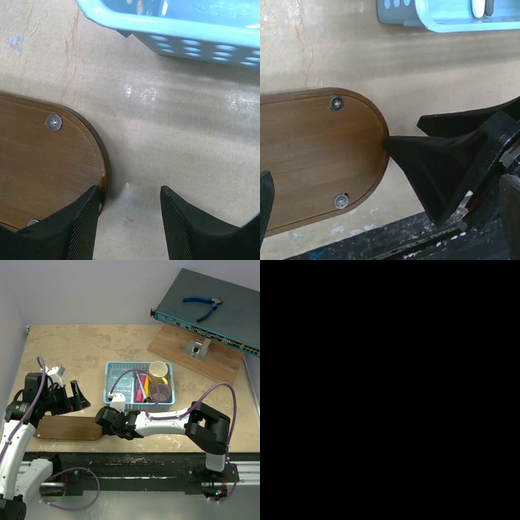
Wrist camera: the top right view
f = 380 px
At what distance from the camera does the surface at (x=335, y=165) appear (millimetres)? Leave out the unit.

295

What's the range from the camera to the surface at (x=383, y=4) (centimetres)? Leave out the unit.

29.6

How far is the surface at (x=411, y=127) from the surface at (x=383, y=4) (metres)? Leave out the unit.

0.115

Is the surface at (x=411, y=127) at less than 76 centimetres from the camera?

Yes

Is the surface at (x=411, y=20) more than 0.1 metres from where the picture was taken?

Yes

